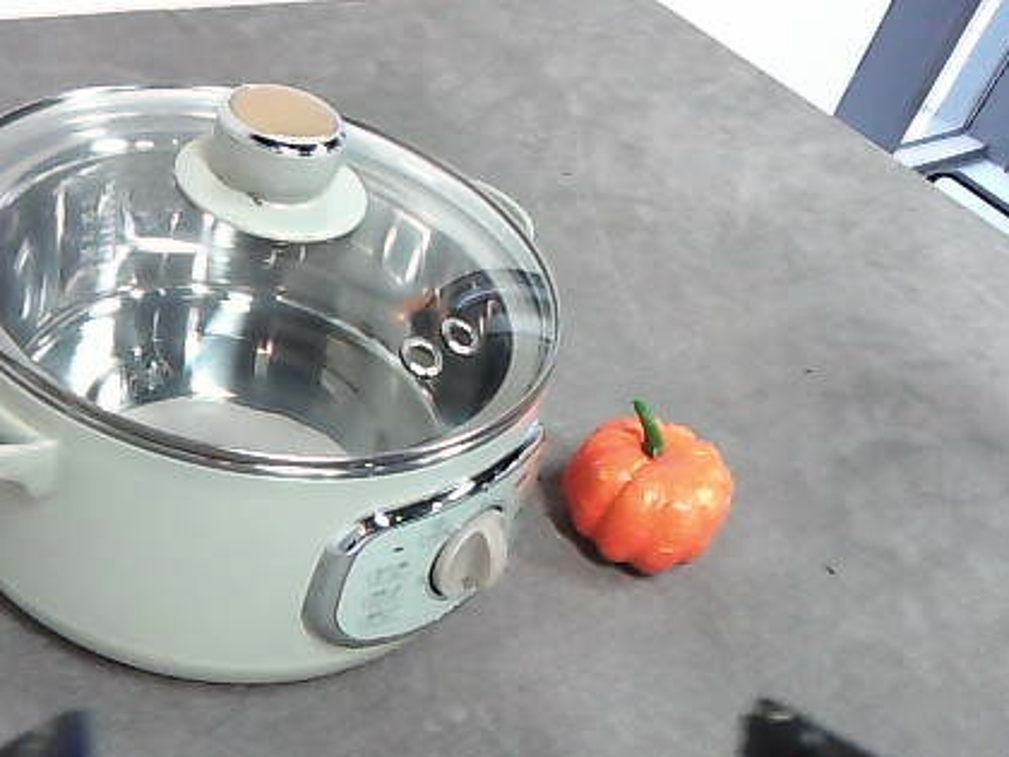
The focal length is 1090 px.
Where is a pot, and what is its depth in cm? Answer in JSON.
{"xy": [186, 534], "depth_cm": 36.3}
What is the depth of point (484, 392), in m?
0.449
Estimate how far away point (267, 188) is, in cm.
37.5
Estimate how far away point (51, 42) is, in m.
0.793
